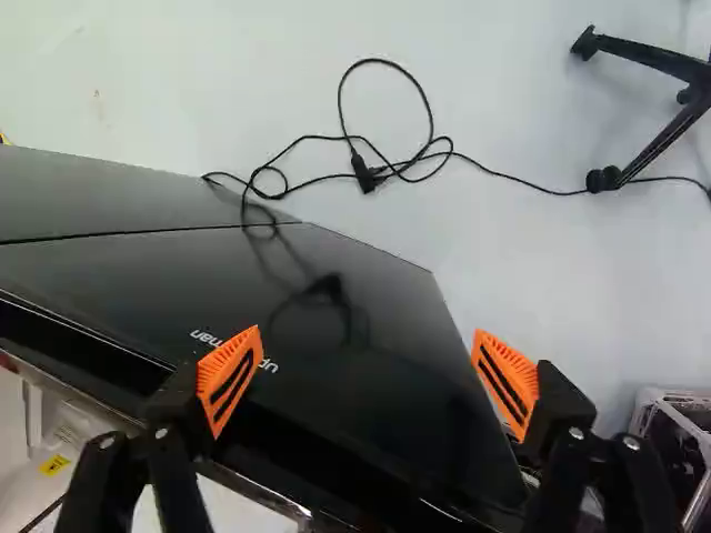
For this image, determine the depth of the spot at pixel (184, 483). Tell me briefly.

Around 8.7 cm.

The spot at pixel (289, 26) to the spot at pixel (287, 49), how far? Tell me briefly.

I'd say 6.6 cm.

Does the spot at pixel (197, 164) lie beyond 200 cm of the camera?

No.

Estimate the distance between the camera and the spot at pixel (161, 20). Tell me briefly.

86.0 cm or so.

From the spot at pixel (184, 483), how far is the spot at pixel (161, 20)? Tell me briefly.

137.8 cm or so.

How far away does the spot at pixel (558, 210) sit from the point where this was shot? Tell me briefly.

Close to 82.4 cm.

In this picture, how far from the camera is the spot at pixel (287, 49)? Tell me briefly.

83.0 cm or so.

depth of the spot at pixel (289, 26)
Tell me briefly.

Maybe 81.5 cm.

